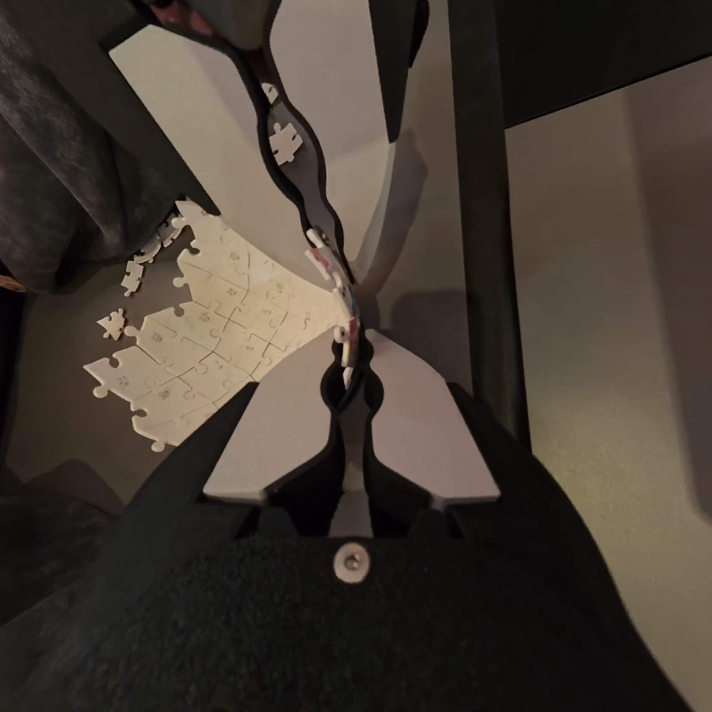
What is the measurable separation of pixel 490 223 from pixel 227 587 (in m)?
0.178

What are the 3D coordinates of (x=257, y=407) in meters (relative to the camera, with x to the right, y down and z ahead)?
(-0.028, 0.015, 0.084)

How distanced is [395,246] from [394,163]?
0.182ft

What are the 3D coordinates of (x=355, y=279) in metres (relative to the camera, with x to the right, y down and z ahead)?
(0.000, -0.033, 0.129)

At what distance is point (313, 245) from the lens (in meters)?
0.111

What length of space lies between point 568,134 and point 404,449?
0.177m

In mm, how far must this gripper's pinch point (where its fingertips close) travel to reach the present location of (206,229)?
102

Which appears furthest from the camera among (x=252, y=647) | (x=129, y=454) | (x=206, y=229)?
(x=129, y=454)

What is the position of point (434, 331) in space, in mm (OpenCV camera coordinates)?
(43, -13, 163)

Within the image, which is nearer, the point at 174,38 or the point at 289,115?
the point at 174,38

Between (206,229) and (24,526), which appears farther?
(24,526)

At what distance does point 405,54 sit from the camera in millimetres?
79

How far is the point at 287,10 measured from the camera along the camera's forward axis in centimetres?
7.1

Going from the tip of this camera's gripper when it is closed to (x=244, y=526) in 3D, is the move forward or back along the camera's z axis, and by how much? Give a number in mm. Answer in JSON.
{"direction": "back", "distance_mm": 85}

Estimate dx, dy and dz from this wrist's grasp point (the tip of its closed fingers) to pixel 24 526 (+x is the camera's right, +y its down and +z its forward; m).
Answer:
(-0.262, 0.146, 0.094)

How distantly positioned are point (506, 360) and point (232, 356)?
0.155 meters

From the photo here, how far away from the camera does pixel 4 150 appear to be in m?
0.212

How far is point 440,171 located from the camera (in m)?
0.173

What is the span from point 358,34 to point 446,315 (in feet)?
0.376

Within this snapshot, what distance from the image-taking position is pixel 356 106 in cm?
8.5

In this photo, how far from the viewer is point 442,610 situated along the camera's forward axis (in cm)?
4.4

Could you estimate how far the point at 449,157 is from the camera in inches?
6.77

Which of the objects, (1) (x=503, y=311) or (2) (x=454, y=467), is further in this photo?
(1) (x=503, y=311)

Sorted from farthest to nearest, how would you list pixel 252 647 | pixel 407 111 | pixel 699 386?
pixel 407 111 → pixel 699 386 → pixel 252 647

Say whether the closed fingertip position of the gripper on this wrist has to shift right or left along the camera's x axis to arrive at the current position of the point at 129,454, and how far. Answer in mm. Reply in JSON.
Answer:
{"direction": "left", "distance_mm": 200}

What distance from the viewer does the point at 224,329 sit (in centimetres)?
18.6

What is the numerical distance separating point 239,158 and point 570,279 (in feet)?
0.474
